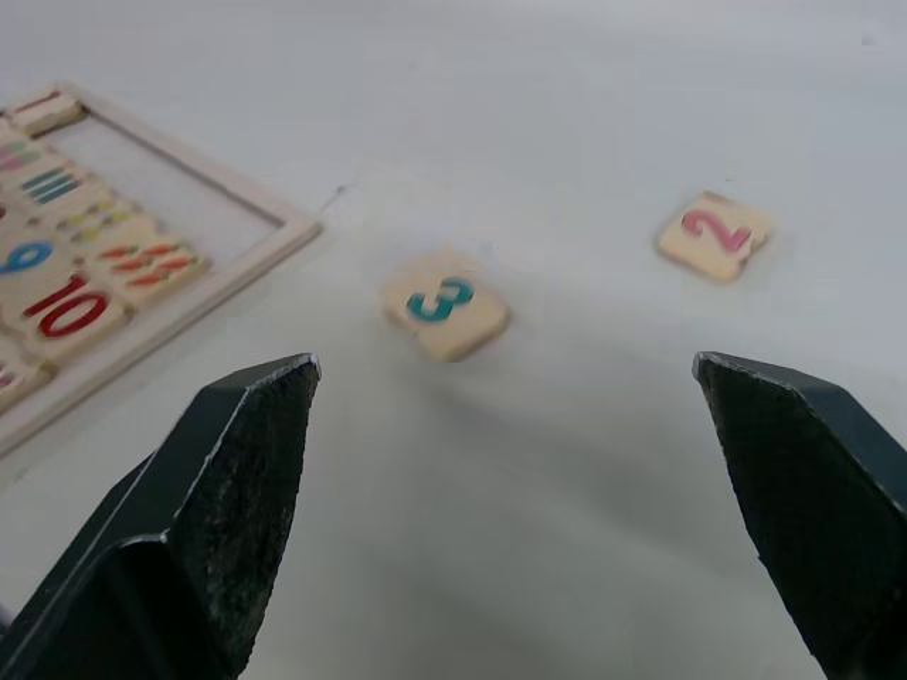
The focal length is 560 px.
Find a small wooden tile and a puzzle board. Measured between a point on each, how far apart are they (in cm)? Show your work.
Small wooden tile: at (716, 234), depth ≈ 18.4 cm
Puzzle board: at (118, 255), depth ≈ 19.0 cm
Gap across the image ≈ 20.3 cm
Depth gap = 19.0 - 18.4 = 0.6 cm
Straight-line distance = √(gap across the image² + depth gap²) = √(20.3² + 0.6²) = 20.3 cm
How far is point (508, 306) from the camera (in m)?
0.170
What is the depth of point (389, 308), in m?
0.171
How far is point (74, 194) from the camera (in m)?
0.216
